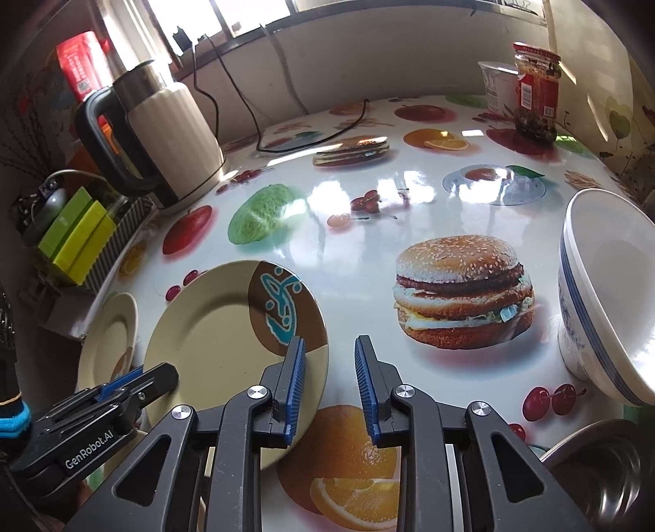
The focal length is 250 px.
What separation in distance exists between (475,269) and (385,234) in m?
0.07

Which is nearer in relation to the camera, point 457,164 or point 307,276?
point 307,276

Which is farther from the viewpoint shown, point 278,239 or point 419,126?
point 419,126

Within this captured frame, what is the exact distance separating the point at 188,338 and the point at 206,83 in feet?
1.74

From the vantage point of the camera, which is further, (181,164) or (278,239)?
(181,164)

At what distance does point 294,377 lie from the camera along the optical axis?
0.09 meters

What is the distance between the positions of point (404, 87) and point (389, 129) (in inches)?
8.05

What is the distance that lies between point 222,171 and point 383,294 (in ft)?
1.06

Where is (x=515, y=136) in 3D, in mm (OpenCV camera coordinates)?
(247, -185, 220)

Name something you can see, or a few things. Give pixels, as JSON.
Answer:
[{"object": "white bowl", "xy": [605, 295]}, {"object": "metal bowl", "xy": [597, 467]}, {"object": "jar", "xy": [536, 94]}]

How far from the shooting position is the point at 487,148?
0.703 feet

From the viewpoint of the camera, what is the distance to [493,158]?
20.2 centimetres

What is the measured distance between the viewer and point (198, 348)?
0.16m

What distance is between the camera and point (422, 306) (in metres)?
0.14

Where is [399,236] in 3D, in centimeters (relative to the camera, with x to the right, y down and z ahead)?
(5.3, -3.0, 17.5)

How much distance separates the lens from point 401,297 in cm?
14.7

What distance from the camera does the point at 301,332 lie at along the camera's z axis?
0.13 m

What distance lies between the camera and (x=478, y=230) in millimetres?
158
